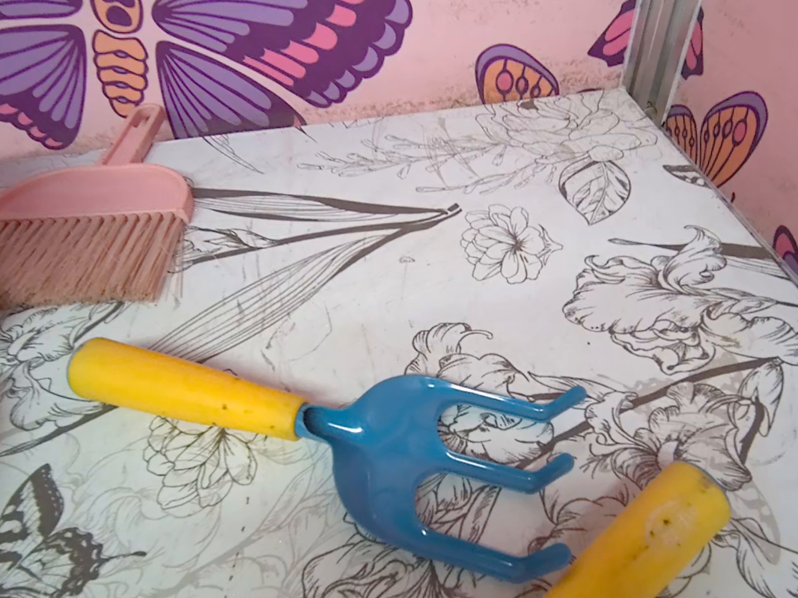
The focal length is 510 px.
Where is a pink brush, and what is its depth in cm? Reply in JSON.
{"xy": [83, 232], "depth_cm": 28.8}
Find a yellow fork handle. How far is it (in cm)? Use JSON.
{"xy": [123, 376], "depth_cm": 20.8}
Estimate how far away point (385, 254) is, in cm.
28.7
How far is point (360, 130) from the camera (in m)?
0.369
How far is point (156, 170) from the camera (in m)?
0.323
